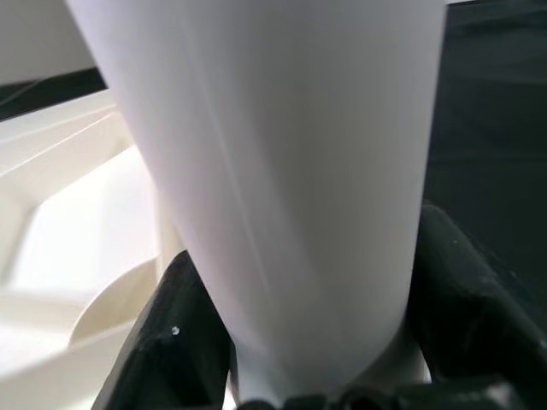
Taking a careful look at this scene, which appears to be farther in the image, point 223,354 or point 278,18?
point 223,354

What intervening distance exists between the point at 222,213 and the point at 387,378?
0.044 m

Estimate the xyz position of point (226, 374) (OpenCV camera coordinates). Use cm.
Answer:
(-0.9, 3.4, 6.7)

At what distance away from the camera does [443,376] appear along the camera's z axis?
0.060 meters

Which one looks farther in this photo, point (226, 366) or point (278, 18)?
point (226, 366)

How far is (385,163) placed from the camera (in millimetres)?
57

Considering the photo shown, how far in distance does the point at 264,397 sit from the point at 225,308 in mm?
21

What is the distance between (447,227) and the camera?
66mm

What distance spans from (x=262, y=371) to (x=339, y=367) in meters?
0.014

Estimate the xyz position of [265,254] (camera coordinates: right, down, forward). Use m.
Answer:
(-0.002, 0.009, 0.061)

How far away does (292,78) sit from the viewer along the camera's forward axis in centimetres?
4.8

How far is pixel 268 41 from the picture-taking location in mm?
46

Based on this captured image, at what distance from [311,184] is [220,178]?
0.049 feet

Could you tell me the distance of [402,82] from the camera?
52 millimetres

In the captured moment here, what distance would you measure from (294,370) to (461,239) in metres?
0.038

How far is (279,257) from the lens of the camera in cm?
6.1

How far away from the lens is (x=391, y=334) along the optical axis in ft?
0.205

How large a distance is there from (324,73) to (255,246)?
31 millimetres

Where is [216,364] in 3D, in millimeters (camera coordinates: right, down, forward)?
(-11, 30, 64)

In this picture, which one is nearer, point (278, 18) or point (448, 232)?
point (278, 18)

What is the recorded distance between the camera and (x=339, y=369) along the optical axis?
0.198ft
